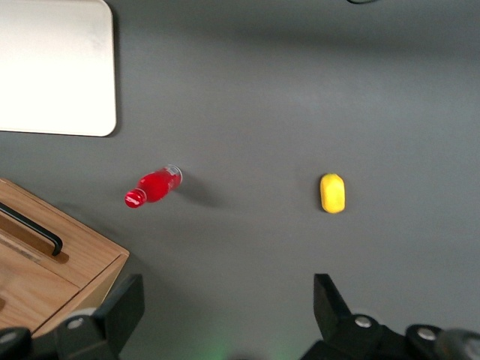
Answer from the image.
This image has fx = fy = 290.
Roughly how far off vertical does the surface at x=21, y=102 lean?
89 degrees.
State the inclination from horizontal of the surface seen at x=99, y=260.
89 degrees.
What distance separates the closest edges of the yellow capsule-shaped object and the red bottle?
28 cm.
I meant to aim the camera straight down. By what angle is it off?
13 degrees.
